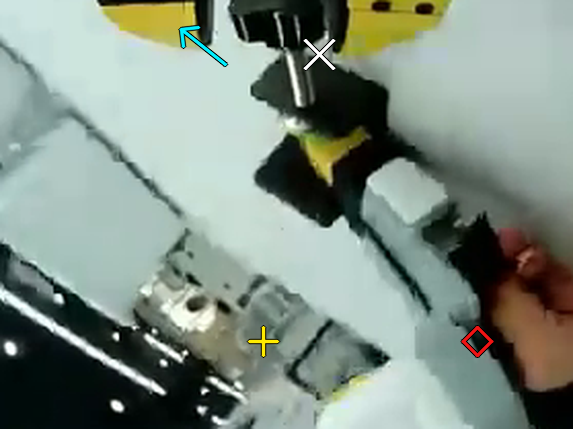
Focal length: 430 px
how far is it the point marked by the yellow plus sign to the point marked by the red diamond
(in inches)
136.0
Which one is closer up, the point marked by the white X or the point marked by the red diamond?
point marked by the red diamond
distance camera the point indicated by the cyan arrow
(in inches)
3.7
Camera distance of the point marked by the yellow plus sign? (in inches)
135.2
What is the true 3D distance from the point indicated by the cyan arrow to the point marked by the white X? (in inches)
4.0
